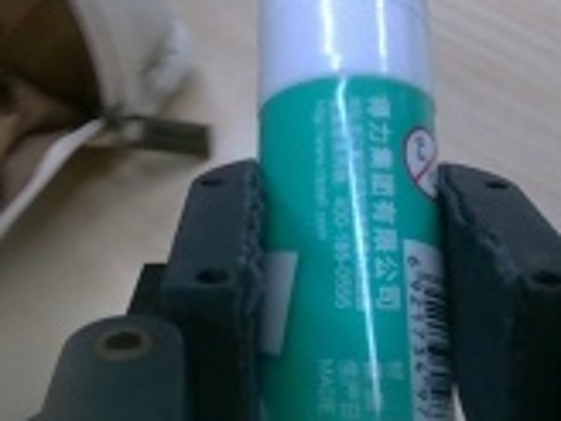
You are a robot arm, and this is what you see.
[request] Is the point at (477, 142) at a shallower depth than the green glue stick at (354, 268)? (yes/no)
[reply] No.
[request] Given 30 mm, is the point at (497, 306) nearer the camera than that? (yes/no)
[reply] No.
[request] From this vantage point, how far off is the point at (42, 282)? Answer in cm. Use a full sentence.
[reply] The z-distance from the camera to the point at (42, 282) is 19.4 cm.
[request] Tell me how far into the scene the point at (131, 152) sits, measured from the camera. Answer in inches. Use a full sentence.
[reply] The distance from the camera to the point at (131, 152) is 8.3 in.
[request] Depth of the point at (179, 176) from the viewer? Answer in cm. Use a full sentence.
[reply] The distance from the camera to the point at (179, 176) is 20.4 cm.
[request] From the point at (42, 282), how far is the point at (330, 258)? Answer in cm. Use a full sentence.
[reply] The point at (42, 282) and the point at (330, 258) sit about 12.5 cm from each other.
